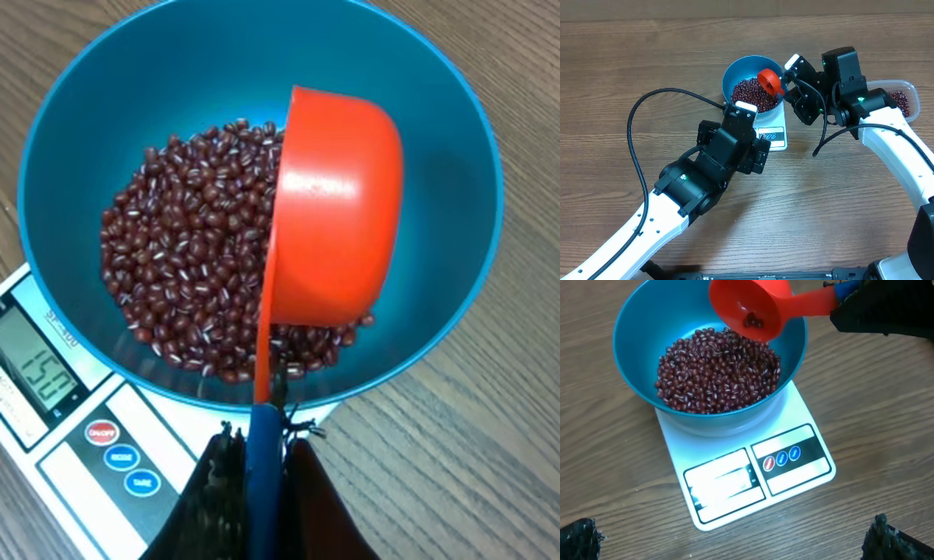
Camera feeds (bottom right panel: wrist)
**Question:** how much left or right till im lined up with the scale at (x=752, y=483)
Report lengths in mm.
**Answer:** 17 millimeters to the right

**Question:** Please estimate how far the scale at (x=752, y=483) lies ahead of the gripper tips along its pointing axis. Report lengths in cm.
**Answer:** 16.0 centimeters

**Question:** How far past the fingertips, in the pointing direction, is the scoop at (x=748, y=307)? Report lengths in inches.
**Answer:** 6.9 inches

